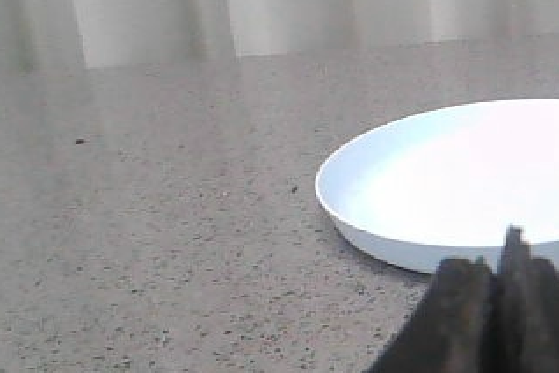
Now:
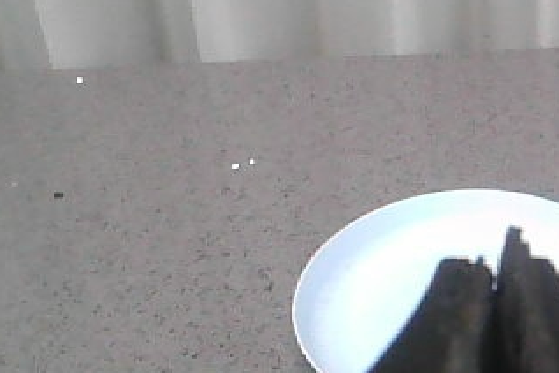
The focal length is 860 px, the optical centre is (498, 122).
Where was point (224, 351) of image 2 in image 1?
[240, 241]
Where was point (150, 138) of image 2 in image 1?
[179, 107]
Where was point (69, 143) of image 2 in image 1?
[96, 114]
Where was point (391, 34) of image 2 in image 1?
[429, 23]
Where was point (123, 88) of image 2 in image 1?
[156, 79]
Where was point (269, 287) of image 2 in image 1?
[294, 196]
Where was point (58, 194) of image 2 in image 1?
[79, 146]
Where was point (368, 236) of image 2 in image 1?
[401, 147]
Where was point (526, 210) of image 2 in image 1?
out of view
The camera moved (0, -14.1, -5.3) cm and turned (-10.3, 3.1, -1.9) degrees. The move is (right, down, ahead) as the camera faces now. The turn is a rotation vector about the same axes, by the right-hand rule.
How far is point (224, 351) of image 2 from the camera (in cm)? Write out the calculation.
In image 1: (240, 241)
Lens distortion: small
With the camera's turn undone = (240, 241) rotated by (10.3, -3.1, 1.9) degrees = (189, 77)
Parallax in y = 77 − 351 = -274 px
Pixels from centre = 77 − 122 = -45 px
Depth = (focal length × move down − pixels from centre × move ahead) / parallax = (860 × (-14.1) − (-45) × (-5.3)) / (-274) = (-12126 − 238.5) / (-274) = -12364.5 / (-274) = 45.1 cm
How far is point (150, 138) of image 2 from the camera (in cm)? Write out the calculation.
In image 1: (179, 107)
Lens distortion: small
With the camera's turn undone = (179, 107) rotated by (10.3, -3.1, 1.9) degrees = (121, -64)
Parallax in y = -64 − 138 = -202 px
Pixels from centre = -64 − 122 = -186 px
Depth = (focal length × move down − pixels from centre × move ahead) / parallax = (860 × (-14.1) − (-186) × (-5.3)) / (-202) = (-12126 − 985.8) / (-202) = -13111.8 / (-202) = 64.9 cm
